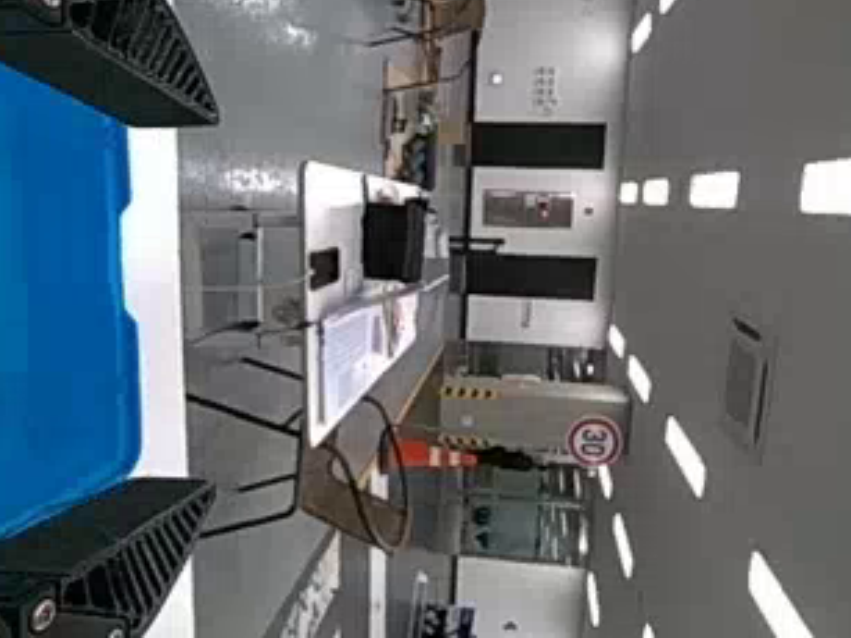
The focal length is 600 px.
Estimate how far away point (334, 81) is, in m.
3.46
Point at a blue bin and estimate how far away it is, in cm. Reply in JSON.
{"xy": [34, 389], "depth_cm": 44.2}
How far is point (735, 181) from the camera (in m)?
4.69
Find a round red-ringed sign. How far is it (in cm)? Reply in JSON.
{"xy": [594, 434], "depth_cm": 498.2}
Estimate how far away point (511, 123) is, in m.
9.08
